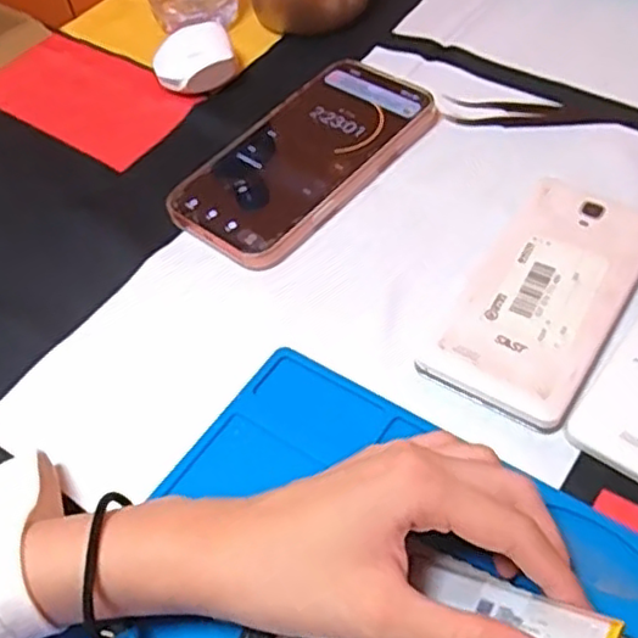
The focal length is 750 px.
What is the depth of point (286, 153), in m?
0.434
